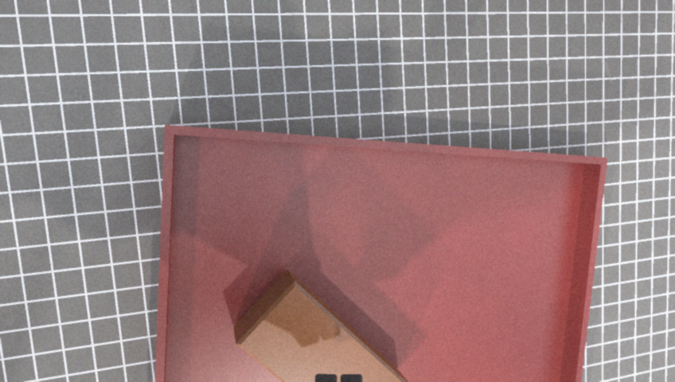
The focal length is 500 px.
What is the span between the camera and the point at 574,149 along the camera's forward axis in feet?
0.691

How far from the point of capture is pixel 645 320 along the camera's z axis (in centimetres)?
23.0

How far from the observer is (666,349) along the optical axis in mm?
235

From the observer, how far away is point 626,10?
21.0 centimetres

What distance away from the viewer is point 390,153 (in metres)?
0.187

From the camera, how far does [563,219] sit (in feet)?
0.687

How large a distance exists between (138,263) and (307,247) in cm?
5.8

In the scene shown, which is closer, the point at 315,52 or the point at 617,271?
the point at 315,52

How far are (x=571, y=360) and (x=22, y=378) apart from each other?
208 mm

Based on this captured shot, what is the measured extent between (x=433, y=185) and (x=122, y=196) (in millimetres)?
111

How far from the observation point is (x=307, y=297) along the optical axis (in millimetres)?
166

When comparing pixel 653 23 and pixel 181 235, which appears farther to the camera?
pixel 653 23

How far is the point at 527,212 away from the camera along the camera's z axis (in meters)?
0.204

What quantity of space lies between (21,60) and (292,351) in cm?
12.6

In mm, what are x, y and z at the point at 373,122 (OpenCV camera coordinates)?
(13, -26, 187)

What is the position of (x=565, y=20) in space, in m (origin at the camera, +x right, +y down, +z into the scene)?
(0.092, -0.069, 0.203)
